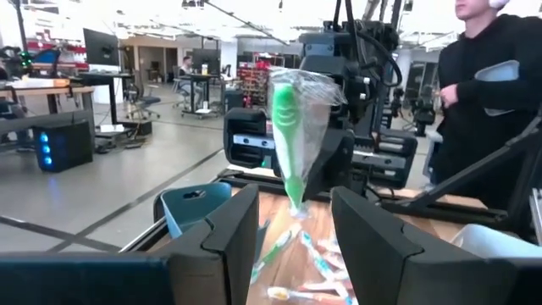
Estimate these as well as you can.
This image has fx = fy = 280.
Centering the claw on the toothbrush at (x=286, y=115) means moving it 0 cm left and 3 cm up.
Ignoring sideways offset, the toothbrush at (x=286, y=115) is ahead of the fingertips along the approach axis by 3 cm.
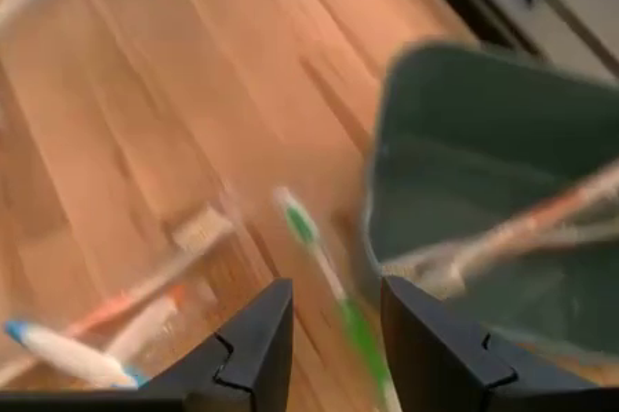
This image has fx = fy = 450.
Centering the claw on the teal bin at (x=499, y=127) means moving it 11 cm right and 1 cm up.
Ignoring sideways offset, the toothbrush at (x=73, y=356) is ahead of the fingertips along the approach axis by 8 cm.
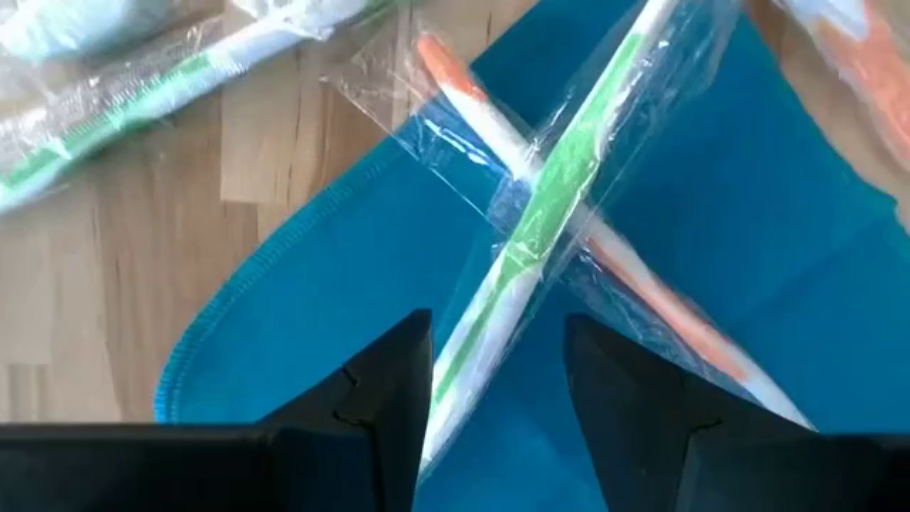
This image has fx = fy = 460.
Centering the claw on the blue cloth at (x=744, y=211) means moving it 7 cm right and 3 cm up.
